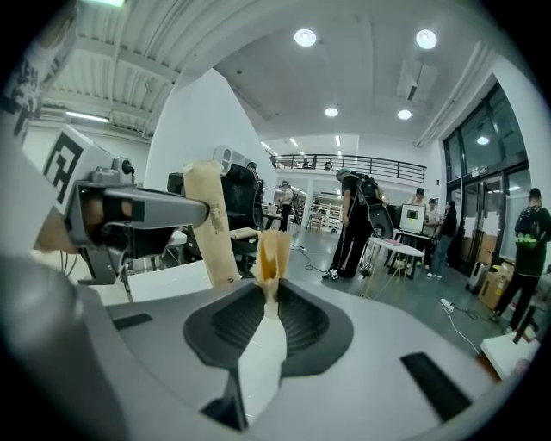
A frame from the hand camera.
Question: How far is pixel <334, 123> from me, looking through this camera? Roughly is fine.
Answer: ~506 cm

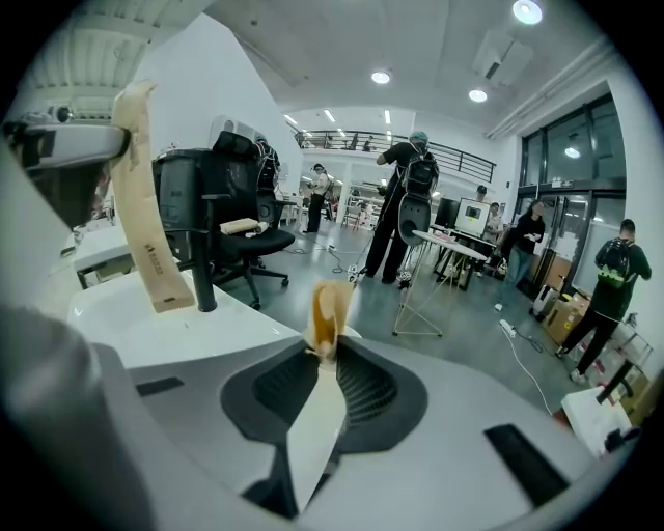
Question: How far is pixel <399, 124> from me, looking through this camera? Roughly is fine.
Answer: ~474 cm

